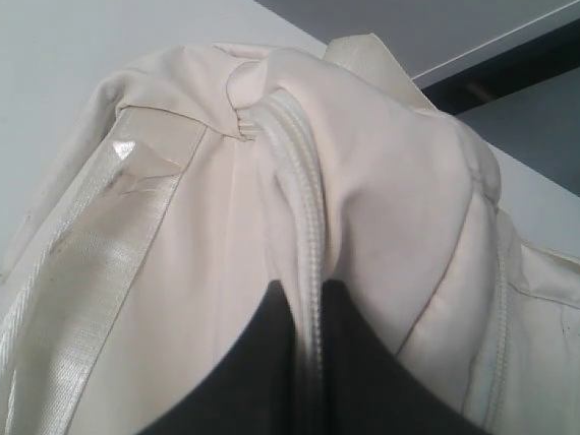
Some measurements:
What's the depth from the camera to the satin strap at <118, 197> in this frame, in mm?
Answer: around 229 mm
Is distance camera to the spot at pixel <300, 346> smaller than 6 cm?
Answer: no
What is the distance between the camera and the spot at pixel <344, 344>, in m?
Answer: around 0.088 m
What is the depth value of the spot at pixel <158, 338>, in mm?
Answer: around 225 mm
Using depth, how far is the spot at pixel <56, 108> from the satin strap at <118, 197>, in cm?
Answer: around 6.0 cm
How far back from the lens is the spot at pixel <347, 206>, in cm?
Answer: around 14.2 cm
